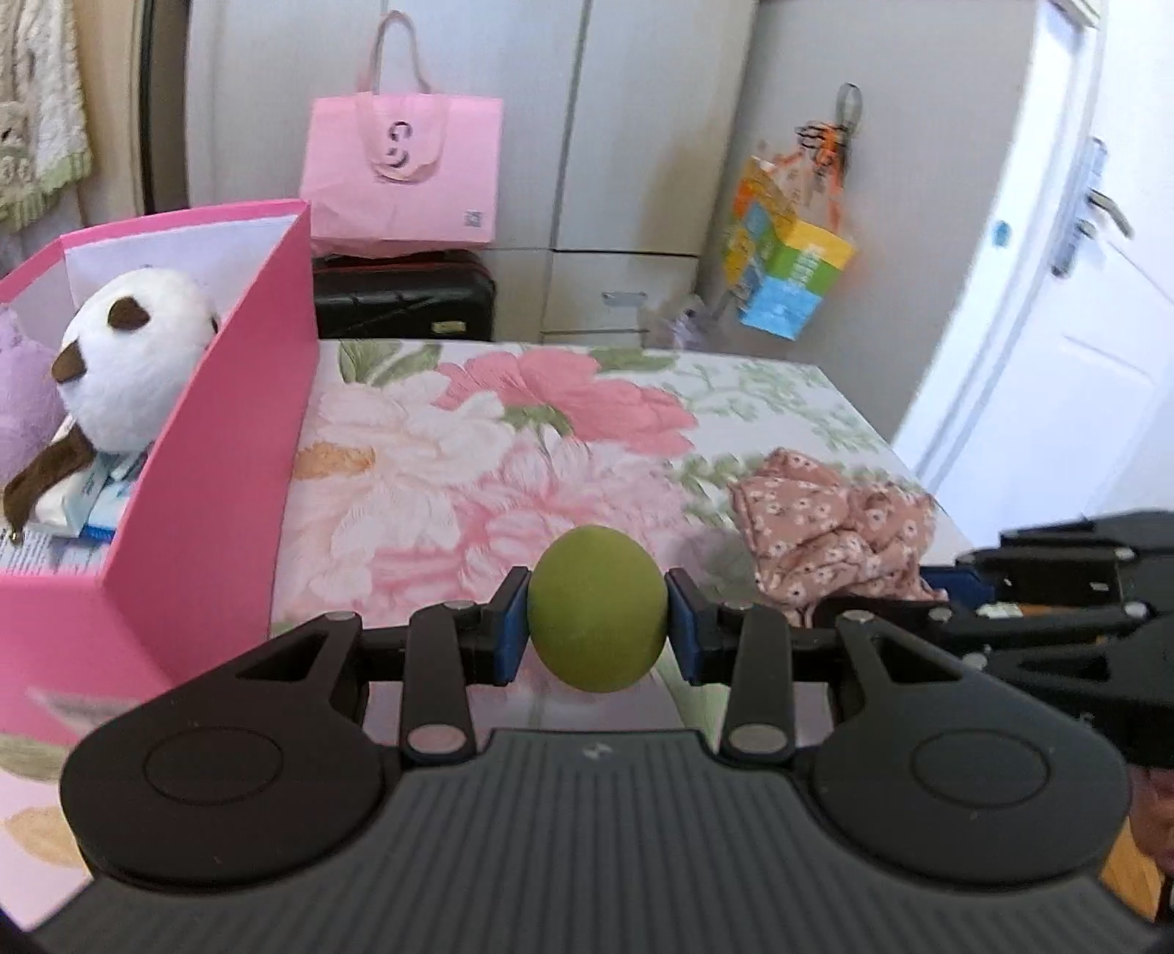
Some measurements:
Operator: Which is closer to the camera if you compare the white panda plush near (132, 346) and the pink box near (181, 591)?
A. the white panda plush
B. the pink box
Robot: B.
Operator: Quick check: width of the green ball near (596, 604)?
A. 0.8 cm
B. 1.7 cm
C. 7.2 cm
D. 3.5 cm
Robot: D.
